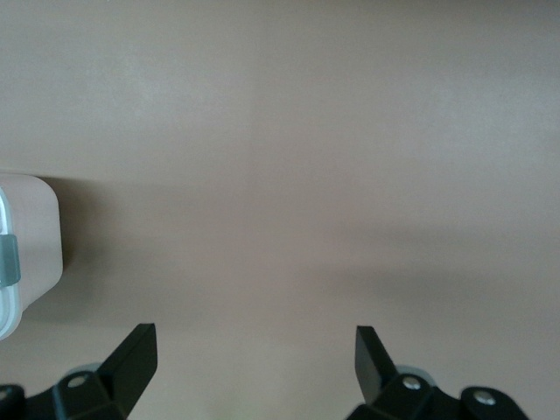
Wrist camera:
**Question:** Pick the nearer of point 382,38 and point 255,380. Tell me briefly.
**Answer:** Comparing how far point 382,38 and point 255,380 are from the camera, the nearer is point 382,38.

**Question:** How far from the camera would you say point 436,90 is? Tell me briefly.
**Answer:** The depth of point 436,90 is 0.521 m.

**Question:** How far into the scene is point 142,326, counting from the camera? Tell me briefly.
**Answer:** Point 142,326 appears at a camera distance of 0.159 m.

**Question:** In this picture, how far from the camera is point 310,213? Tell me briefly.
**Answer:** Measured from the camera, point 310,213 is 0.559 m away.

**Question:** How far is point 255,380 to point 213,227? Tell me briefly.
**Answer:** The real-world distance between point 255,380 and point 213,227 is approximately 0.296 m.

